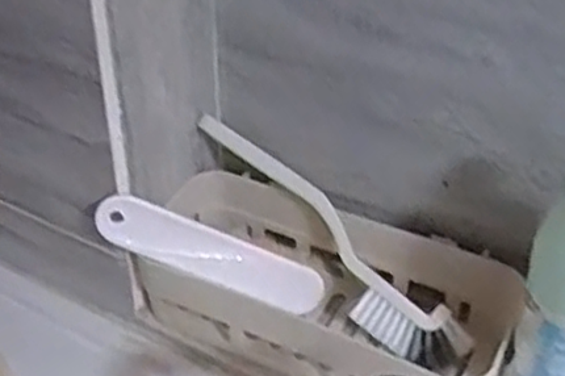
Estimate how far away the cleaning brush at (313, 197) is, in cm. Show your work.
Edge pixels: (198, 124), (457, 365)
Physical size across the line of sight ≈ 25.7 cm
Apparent size = √((457 - 198)² + (365 - 124)²) = 354 px
Focal length ≈ 840 px
Depth = focal length × physical size / apparent size = 840 × 25.7 / 354 = 61.0 cm
